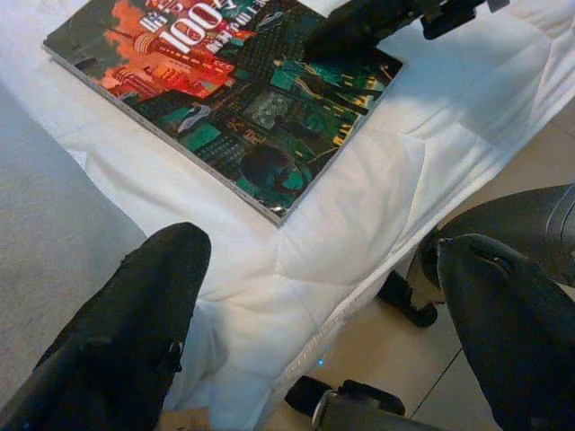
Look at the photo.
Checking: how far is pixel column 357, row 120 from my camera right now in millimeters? The camera is 266 mm from pixel column 357, row 120.
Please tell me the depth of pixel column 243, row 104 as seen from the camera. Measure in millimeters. Roughly 261 mm from the viewpoint.
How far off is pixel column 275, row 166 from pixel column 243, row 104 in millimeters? Around 52 mm, point to point.
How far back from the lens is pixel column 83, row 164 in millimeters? The depth is 249 mm.
